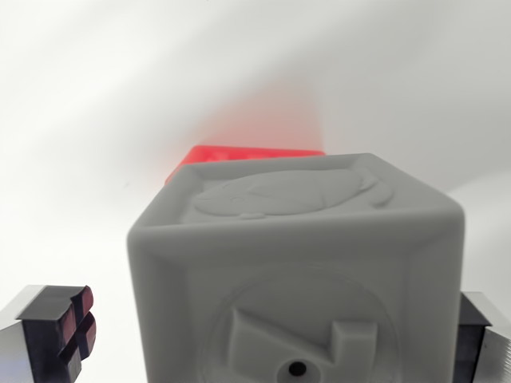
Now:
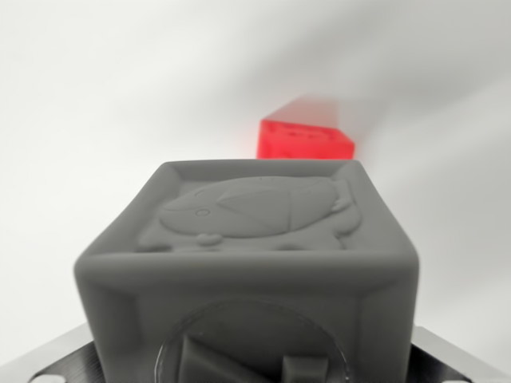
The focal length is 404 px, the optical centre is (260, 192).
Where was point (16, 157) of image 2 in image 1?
out of view
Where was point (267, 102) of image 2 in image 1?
[200, 116]
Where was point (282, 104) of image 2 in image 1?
[226, 119]
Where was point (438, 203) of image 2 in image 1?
[492, 262]
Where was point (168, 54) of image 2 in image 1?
[26, 45]
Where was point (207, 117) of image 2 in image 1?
[106, 146]
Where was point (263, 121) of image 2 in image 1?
[196, 148]
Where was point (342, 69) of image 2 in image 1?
[323, 53]
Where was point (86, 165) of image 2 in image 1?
out of view
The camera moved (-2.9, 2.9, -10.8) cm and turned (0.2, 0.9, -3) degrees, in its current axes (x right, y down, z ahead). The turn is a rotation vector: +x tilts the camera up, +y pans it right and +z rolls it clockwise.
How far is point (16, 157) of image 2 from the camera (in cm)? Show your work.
Same point in image 1: out of view, so can't triangulate
Estimated depth ~ 28.2 cm
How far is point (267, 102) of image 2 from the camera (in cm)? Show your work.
Same point in image 1: (200, 116)
Lens distortion: small
Corrected for the turn = (200, 116) rotated by (-0.2, -0.9, 3) degrees = (198, 114)
Parallax in x = 198 - 267 = -69 px
Pixels from centre = 198 - 260 = -62 px
Depth = (focal length * move right - pixels from centre * move ahead) / parallax = (404 * (-2.9) - (-62) * (-10.8)) / (-69) = (-1171.6 - 669.6) / (-69) = -1841.2 / (-69) = 26.7 cm
